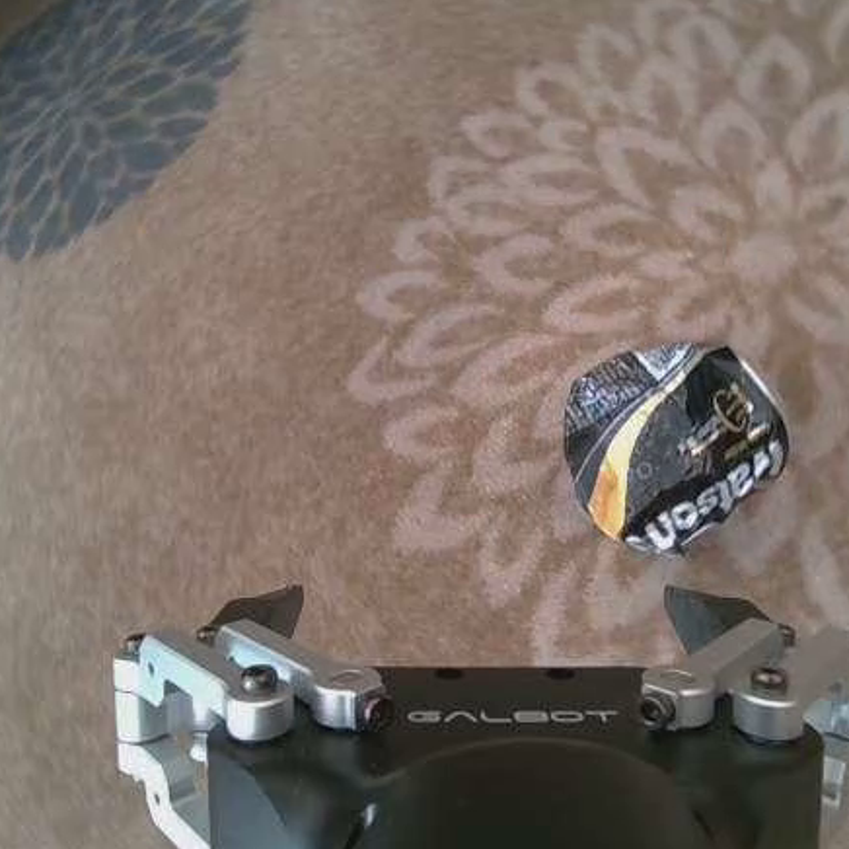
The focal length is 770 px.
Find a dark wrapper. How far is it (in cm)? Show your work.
Pixel: (676, 446)
Edges: (578, 499), (757, 375)
Span in pixels = √((757 - 578)² + (499 - 375)²) = 218 px
True span ≈ 9.4 cm
Depth = focal length · true span / span in pixels = 770 · 9.4 / 218 = 33.2 cm
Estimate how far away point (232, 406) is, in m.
0.469
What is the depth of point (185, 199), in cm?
57.4
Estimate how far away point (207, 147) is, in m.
0.592
